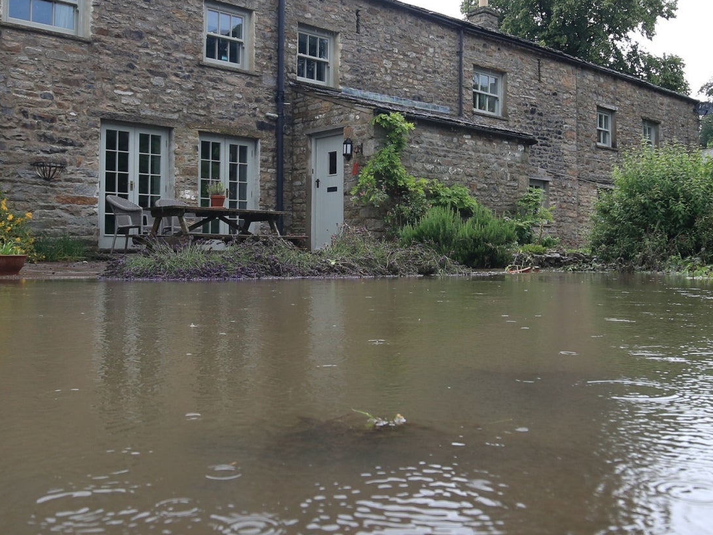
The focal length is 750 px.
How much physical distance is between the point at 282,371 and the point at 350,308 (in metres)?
1.89

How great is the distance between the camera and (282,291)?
4960 mm

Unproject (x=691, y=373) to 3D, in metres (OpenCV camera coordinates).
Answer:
(0.80, 0.25, 1.82)

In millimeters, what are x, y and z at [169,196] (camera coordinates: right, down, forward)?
(-2712, -1049, 10801)

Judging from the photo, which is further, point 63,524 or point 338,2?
point 338,2

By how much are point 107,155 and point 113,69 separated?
1.17 m

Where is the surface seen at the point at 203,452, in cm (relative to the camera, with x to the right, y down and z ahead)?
(-22, 27, 110)

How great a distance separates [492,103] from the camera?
16140 millimetres

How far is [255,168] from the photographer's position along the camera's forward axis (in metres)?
11.9

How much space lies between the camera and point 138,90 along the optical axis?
10.4m

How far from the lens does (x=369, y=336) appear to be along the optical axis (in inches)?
99.4

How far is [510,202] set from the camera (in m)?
12.5

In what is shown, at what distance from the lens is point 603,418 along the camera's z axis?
4.36 ft

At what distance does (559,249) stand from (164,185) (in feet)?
19.5

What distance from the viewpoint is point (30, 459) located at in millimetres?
1049

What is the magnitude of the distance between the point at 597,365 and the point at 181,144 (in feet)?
32.0

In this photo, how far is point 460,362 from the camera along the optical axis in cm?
198

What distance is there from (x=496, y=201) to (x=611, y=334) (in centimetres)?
986

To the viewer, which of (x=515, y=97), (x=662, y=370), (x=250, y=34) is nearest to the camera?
(x=662, y=370)

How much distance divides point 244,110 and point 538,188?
5.43 m

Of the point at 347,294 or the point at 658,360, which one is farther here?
the point at 347,294

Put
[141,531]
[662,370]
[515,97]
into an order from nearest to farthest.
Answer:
1. [141,531]
2. [662,370]
3. [515,97]

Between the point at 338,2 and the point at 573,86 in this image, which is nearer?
the point at 338,2
